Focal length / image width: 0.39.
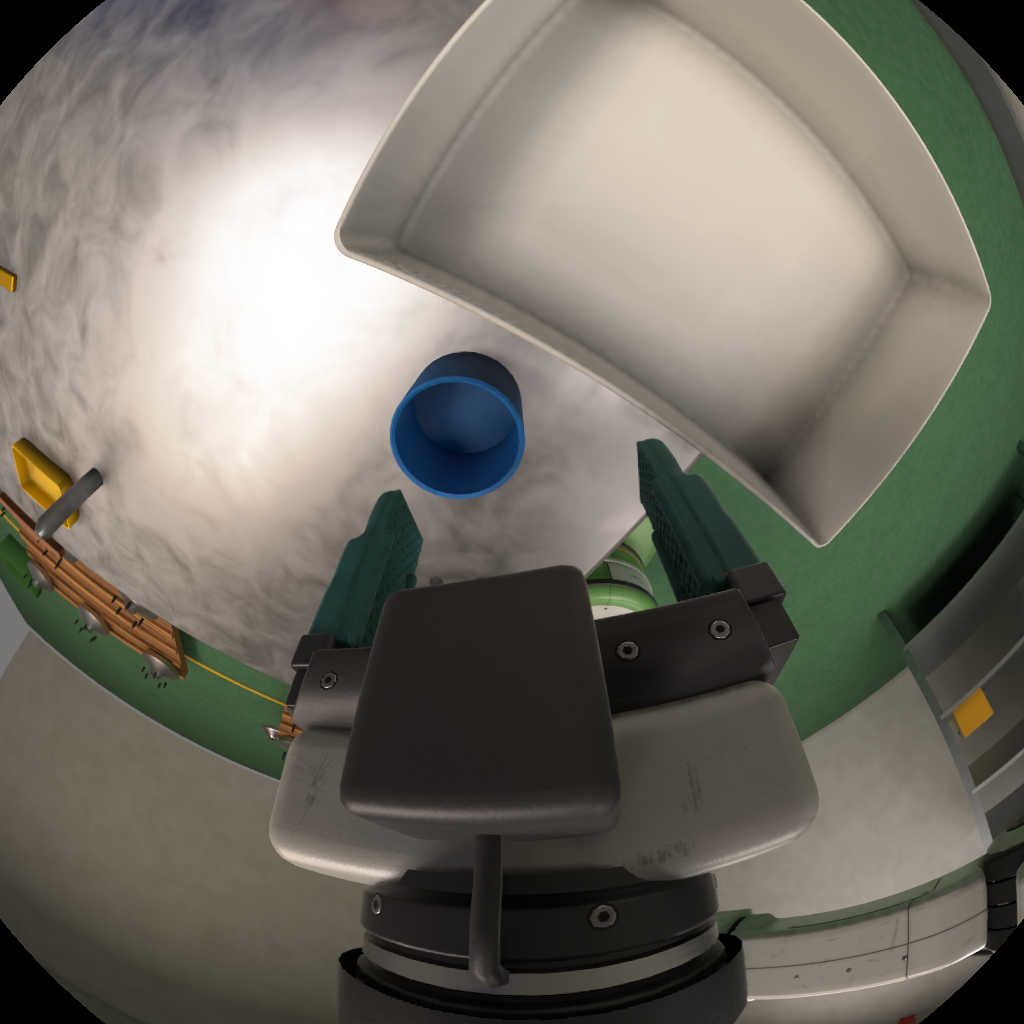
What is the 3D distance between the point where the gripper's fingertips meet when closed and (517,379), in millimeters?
109

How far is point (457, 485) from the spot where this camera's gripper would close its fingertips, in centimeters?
8.0

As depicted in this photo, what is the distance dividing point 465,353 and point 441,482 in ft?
0.258

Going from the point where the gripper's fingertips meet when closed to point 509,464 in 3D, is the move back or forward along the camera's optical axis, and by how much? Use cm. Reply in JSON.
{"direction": "forward", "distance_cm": 6.0}

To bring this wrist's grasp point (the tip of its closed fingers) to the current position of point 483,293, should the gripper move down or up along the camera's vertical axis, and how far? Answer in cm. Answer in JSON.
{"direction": "up", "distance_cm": 10.3}

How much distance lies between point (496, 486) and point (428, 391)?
0.078 metres

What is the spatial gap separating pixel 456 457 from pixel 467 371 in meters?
0.077

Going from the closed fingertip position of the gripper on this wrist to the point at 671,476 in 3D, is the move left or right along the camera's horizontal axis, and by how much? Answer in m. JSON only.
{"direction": "right", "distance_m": 0.047}

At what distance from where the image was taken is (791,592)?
1684 mm

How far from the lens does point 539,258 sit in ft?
0.624

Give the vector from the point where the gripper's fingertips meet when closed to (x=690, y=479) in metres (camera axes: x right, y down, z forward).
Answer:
(0.052, -0.003, -0.042)

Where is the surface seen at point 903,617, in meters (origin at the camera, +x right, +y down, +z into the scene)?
(3.260, 0.879, 2.035)

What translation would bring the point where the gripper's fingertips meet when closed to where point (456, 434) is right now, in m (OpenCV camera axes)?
(-0.041, -0.044, 0.097)

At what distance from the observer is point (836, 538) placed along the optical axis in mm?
1473

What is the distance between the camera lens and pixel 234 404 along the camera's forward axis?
0.236m

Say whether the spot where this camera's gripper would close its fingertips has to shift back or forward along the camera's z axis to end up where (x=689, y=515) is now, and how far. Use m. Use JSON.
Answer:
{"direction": "back", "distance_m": 0.054}

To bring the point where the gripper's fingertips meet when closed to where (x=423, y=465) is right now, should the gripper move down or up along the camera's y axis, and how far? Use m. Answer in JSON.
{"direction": "up", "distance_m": 0.020}

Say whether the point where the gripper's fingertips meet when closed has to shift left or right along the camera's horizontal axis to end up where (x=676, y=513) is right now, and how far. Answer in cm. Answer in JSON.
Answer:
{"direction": "right", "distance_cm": 4.3}

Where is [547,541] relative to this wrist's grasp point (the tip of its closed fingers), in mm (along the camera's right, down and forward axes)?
(24, 31, 157)

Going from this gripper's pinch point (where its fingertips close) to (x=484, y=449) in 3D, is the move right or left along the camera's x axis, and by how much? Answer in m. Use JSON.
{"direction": "left", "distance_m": 0.023}
